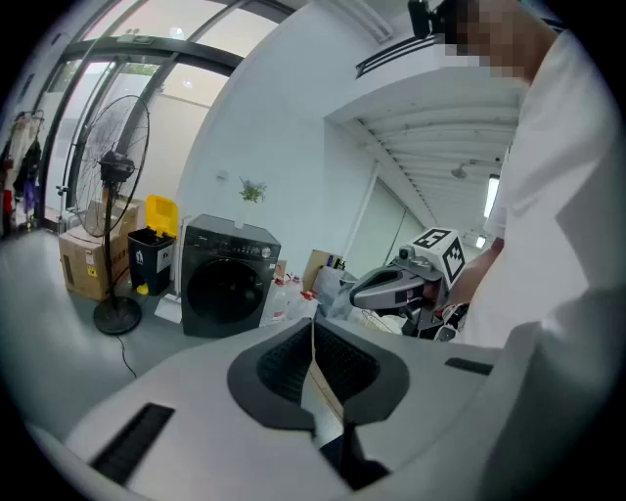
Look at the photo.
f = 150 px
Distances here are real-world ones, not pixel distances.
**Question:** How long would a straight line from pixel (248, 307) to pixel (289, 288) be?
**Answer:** 450 mm

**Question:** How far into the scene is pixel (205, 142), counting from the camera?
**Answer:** 1007 mm

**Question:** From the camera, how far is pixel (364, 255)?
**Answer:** 2996 mm

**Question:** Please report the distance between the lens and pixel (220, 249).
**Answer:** 759 mm

